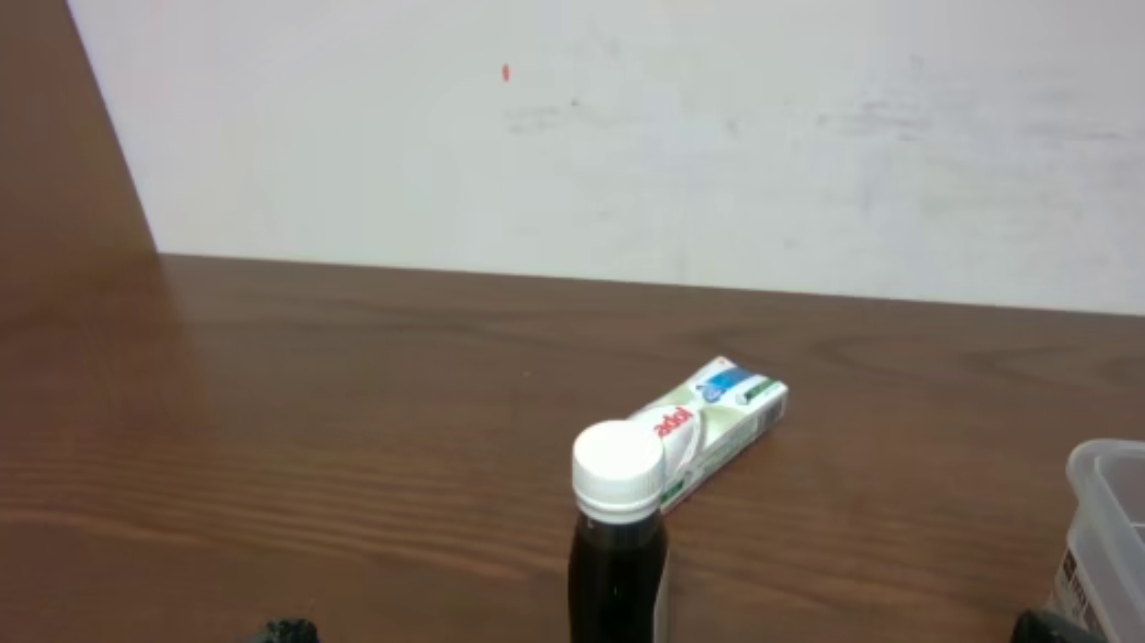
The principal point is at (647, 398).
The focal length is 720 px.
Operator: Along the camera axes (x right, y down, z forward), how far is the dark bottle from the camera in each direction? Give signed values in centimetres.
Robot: (-0.8, 4.5, 23.4)
